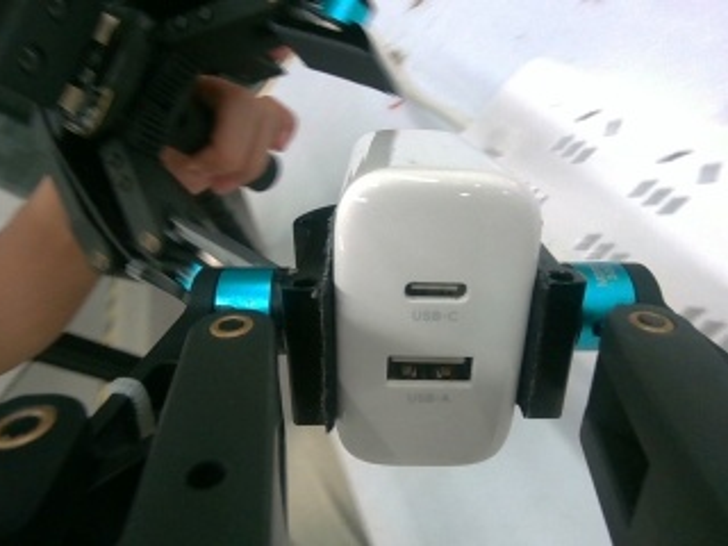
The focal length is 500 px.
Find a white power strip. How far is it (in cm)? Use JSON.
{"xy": [685, 199], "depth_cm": 15.6}
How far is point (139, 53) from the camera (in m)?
0.172
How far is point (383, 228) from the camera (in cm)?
7.8
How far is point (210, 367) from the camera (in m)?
0.066
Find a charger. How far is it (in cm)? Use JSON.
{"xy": [437, 219], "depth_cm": 7.7}
